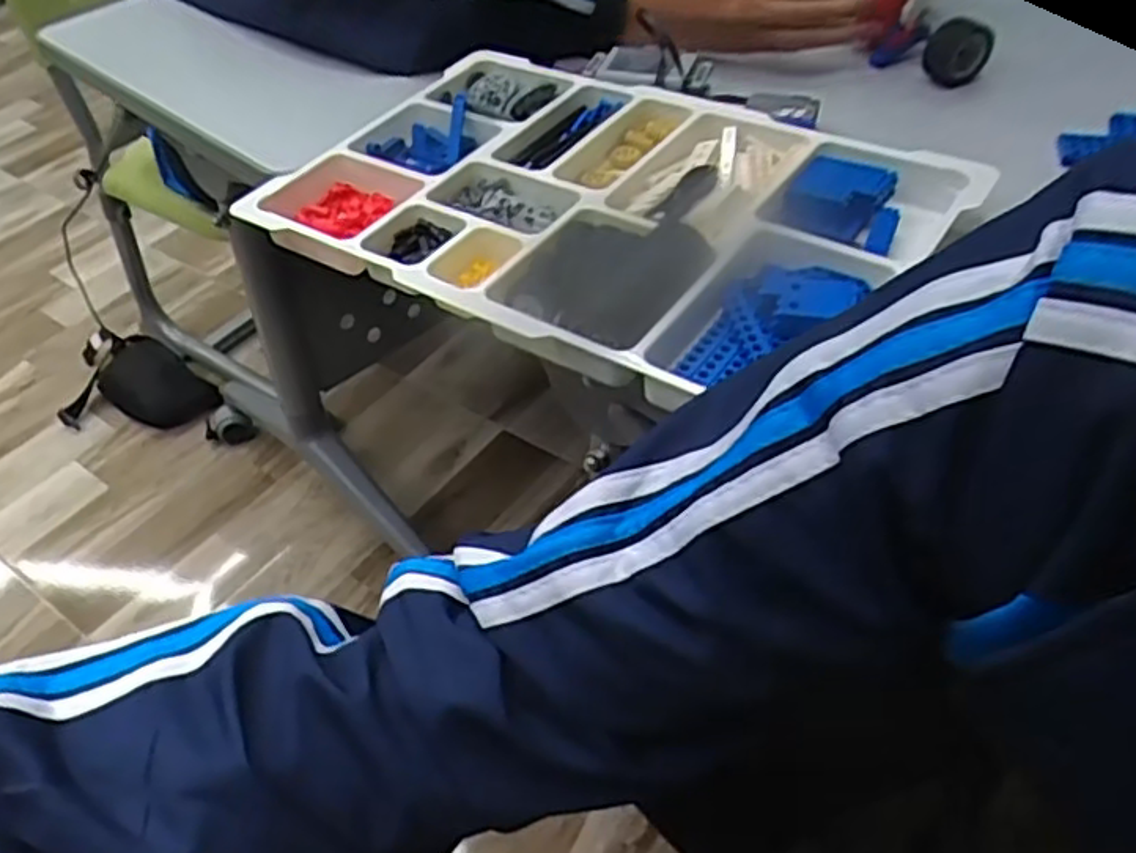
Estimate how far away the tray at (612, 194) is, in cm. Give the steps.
Opposite edges: (233, 213), (995, 170)
Actual size ≈ 47.9 cm
Size in the image = √((995 - 233)² + (213 - 170)²) = 763 px
Focal length ≈ 900 px
Depth = focal length · actual size / size in the image = 900 · 47.9 / 763 = 56.5 cm
